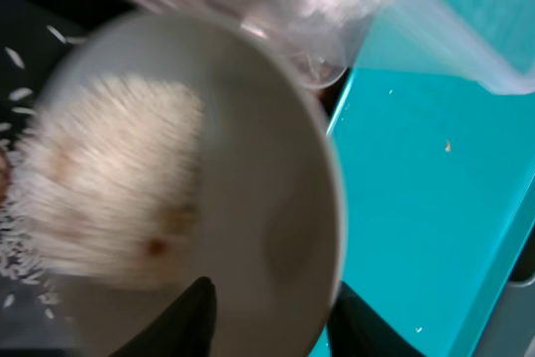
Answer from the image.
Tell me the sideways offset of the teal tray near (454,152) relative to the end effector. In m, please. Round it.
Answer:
right by 0.15 m
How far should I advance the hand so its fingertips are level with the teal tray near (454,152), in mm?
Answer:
173 mm
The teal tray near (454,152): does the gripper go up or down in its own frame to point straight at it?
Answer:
down
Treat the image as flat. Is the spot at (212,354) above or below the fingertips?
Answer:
below
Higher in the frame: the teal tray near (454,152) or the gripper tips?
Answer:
the teal tray near (454,152)
